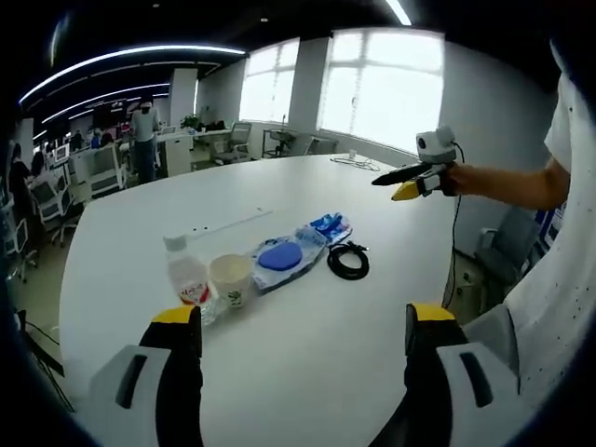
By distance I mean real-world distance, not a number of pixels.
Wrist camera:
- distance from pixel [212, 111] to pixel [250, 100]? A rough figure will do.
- Looks like 2.0 meters.
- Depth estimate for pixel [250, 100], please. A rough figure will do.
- Estimated at 3.7 meters.
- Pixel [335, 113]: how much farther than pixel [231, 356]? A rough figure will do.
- Roughly 2.3 meters farther from the camera.
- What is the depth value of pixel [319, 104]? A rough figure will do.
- That's 2.6 meters.
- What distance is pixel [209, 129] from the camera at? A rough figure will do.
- 3.1 meters, roughly.
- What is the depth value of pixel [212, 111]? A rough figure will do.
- The camera is 4.8 meters from pixel [212, 111].
